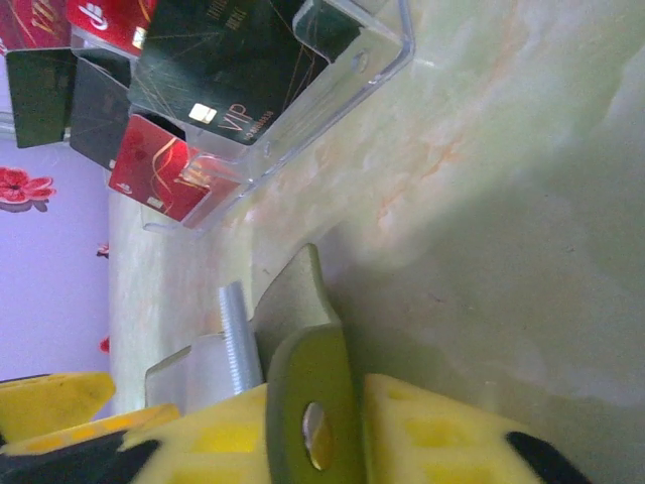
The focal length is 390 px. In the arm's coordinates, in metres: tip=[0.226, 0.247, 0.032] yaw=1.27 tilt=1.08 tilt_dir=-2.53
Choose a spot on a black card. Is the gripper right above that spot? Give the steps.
Black card: pixel (223, 66)
Where the gripper would land: (396, 384)
Offset right in the picture: about -0.043 m
Offset up in the picture: about 0.104 m
Picture right, in the arm's axes = (cos(yaw), sin(yaw)) = (cos(1.27), sin(1.27)) = (0.296, 0.955)
Picture up, in the arm's axes = (-sin(yaw), cos(yaw)) = (-0.955, 0.296)
Move = offset right * picture right + offset up * picture up = -0.043 * (0.296, 0.955) + 0.104 * (-0.955, 0.296) = (-0.112, -0.010) m
New position = tip + move = (0.226, 0.247) + (-0.112, -0.010) = (0.114, 0.237) m
Length of the move = sqrt((-0.112)^2 + (-0.010)^2) = 0.112 m
Lined up (within 0.02 m)? 0.112 >= 0.02, so no
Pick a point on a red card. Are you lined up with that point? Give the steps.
Red card: pixel (153, 156)
Where the gripper would land: (396, 384)
Offset right in the picture: about -0.116 m
Offset up in the picture: about 0.093 m
Picture right, in the arm's axes = (cos(yaw), sin(yaw)) = (cos(1.27), sin(1.27)) = (0.296, 0.955)
Picture up, in the arm's axes = (-sin(yaw), cos(yaw)) = (-0.955, 0.296)
Move = offset right * picture right + offset up * picture up = -0.116 * (0.296, 0.955) + 0.093 * (-0.955, 0.296) = (-0.123, -0.083) m
New position = tip + move = (0.226, 0.247) + (-0.123, -0.083) = (0.103, 0.164) m
Length of the move = sqrt((-0.123)^2 + (-0.083)^2) = 0.148 m
Lined up (within 0.02 m)? 0.148 >= 0.02, so no
